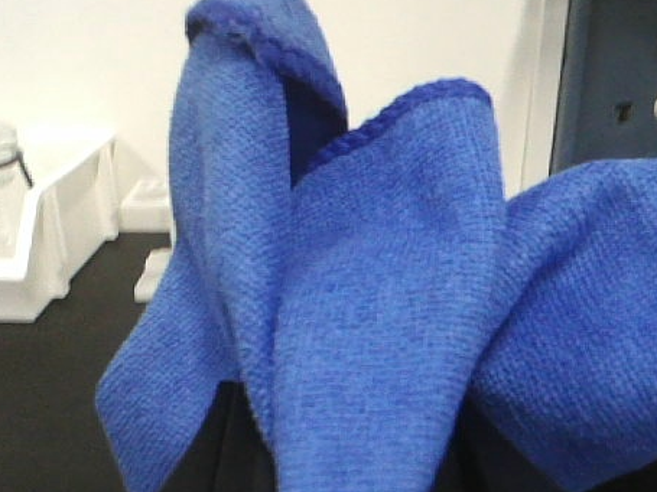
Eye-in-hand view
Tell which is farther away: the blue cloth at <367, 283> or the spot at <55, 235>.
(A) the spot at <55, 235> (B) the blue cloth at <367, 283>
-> A
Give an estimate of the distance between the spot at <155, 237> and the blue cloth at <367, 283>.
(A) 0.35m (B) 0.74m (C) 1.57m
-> B
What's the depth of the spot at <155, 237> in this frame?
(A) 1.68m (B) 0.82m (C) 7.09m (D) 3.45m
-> B
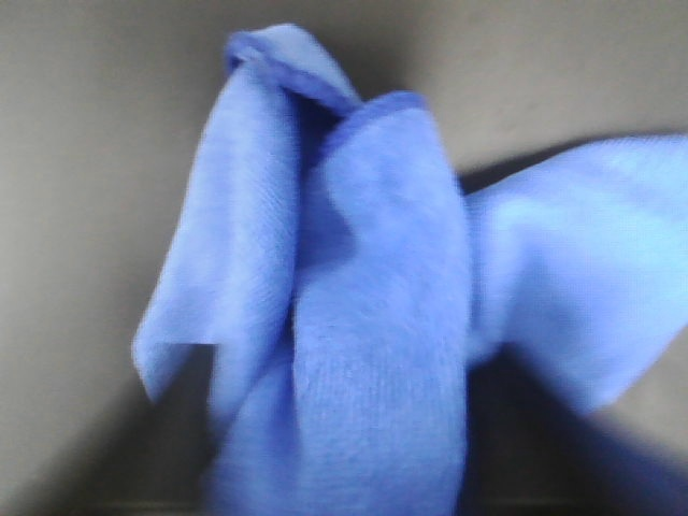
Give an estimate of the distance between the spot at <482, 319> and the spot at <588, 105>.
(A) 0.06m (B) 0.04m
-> A
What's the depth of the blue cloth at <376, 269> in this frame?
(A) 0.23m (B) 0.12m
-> B
